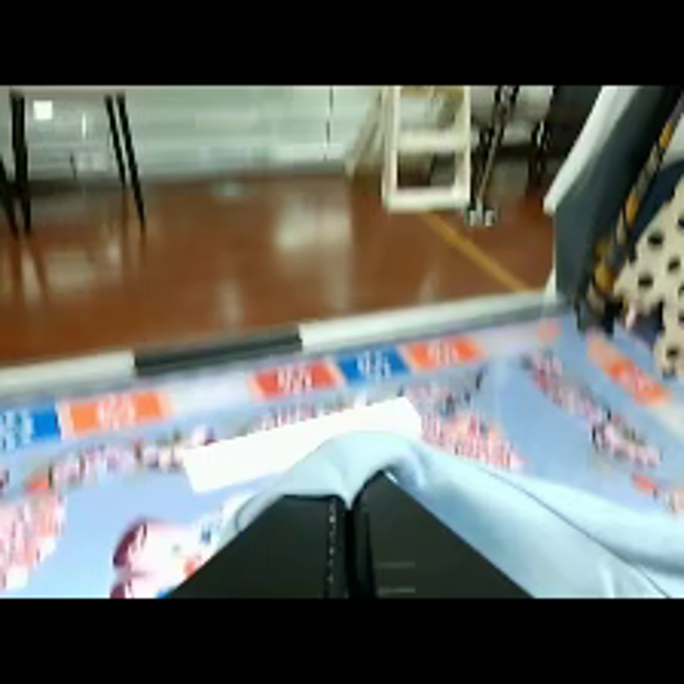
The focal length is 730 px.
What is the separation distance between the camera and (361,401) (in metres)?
1.16

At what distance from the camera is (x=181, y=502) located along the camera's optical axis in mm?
947

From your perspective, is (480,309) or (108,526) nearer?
(108,526)

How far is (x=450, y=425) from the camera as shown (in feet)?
3.66

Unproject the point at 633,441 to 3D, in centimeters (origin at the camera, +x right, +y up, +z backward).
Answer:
(47.6, -13.3, -111.2)

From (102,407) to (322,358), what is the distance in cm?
36.8

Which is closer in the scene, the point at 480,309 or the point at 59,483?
the point at 59,483

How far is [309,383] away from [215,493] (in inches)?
11.35

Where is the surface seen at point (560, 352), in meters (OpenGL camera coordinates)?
(0.428, 0.002, -1.304)

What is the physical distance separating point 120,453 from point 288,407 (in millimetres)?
260

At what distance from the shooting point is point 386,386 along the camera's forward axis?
46.95 inches

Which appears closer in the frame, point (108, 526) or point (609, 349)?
point (108, 526)

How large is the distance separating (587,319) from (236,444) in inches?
25.68

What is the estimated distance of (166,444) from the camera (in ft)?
3.42

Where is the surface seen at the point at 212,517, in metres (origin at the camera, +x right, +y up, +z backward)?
(-0.136, -0.207, -0.927)

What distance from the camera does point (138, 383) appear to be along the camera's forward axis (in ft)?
3.79

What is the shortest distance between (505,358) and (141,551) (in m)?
0.71

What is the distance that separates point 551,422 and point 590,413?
7.8cm

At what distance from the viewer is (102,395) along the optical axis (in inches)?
44.27

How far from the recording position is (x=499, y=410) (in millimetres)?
1156

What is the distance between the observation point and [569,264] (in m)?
1.30
